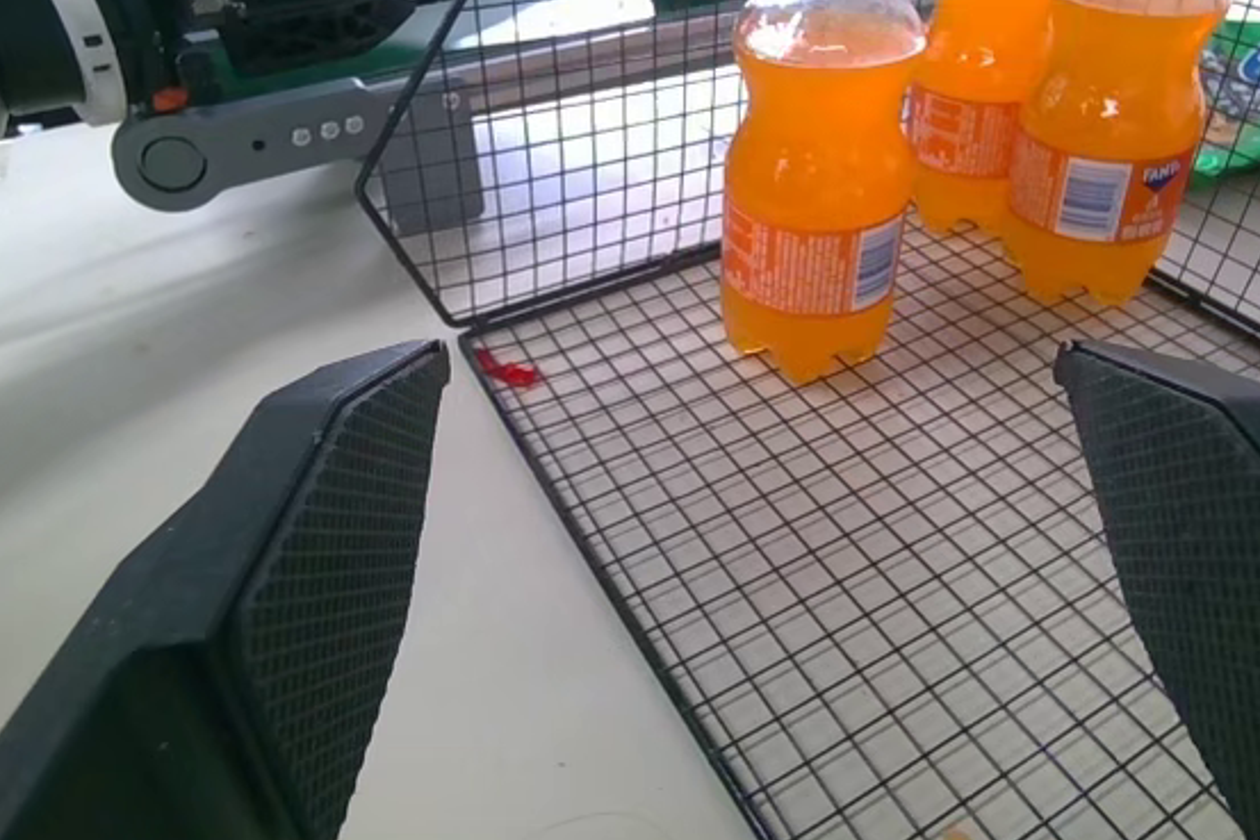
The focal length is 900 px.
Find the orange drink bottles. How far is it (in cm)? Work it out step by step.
Location: (821, 144)
Edges: (742, 124), (906, 134)
Size in the image = √((906 - 742)² + (134 - 124)²) = 164 px
Actual size ≈ 5.3 cm
Depth = focal length × actual size / size in the image = 900 × 5.3 / 164 = 29.1 cm
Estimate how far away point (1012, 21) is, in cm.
34.7
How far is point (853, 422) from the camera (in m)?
0.309
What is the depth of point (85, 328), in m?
0.367
